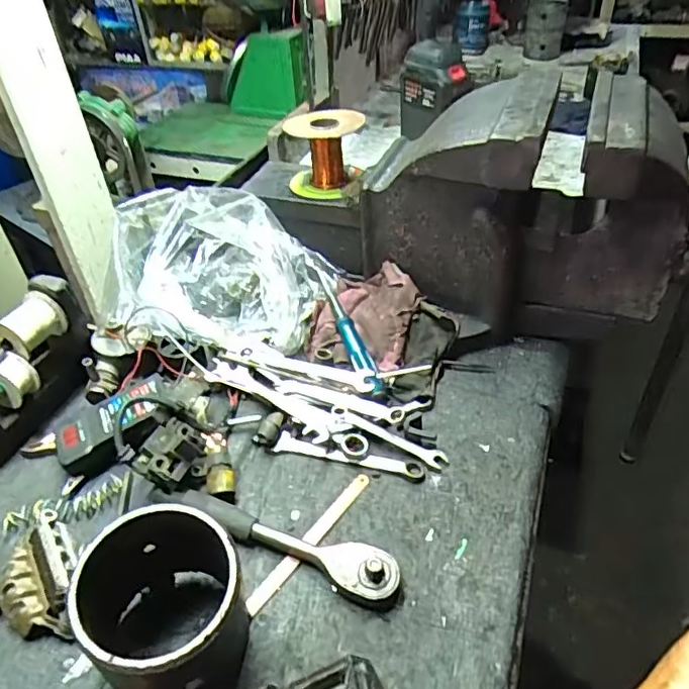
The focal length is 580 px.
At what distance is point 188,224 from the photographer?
2.482 ft

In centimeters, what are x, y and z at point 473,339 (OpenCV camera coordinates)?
(15.5, -0.5, 69.8)

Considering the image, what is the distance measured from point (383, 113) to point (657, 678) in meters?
1.151

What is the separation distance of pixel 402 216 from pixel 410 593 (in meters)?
0.386

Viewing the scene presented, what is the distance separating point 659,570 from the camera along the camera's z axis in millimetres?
1313

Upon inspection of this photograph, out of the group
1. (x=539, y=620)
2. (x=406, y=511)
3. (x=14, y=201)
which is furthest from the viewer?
(x=14, y=201)

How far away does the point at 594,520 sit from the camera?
1.376m

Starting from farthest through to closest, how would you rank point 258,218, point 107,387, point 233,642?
1. point 258,218
2. point 107,387
3. point 233,642

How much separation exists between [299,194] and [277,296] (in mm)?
131

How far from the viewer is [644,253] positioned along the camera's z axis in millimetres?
595

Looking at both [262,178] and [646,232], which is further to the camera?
[262,178]

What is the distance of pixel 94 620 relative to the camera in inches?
18.32

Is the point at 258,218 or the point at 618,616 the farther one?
the point at 618,616

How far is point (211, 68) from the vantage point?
1.610m

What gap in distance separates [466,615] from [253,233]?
1.551ft

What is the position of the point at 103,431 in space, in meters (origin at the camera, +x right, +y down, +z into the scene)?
(-0.246, 0.089, 0.593)

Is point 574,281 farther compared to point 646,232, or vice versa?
point 574,281

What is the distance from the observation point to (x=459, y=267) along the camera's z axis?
0.668 meters

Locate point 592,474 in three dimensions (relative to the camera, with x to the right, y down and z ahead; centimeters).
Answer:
(60.6, 31.7, 142.1)

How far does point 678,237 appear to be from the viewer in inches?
22.86

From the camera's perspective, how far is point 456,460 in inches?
23.24

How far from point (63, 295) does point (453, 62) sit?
0.722 metres

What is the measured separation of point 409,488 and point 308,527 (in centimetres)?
10.6
